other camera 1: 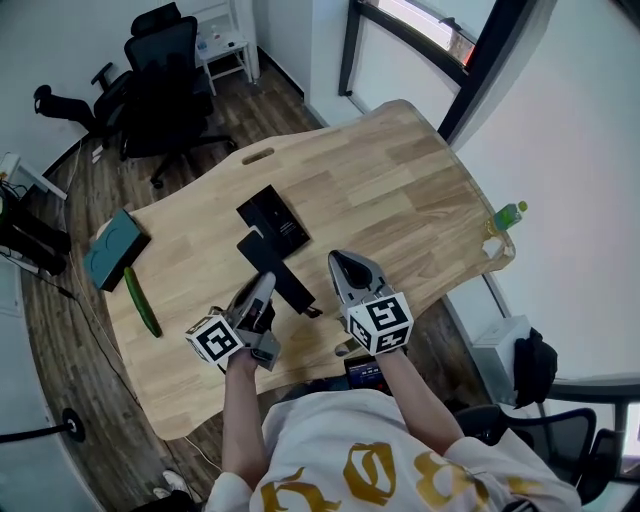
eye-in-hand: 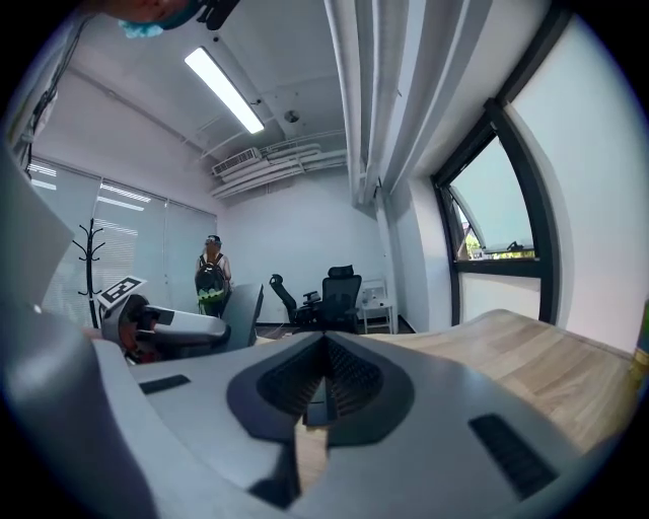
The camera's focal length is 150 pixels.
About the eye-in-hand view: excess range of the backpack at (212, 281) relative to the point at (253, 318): 4.0 ft
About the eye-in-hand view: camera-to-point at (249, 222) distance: 8.9 ft
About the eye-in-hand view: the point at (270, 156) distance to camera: 7.1 ft
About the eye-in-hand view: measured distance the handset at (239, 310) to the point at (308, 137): 8.7 ft
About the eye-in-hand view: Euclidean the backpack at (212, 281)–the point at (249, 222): 5.4 ft
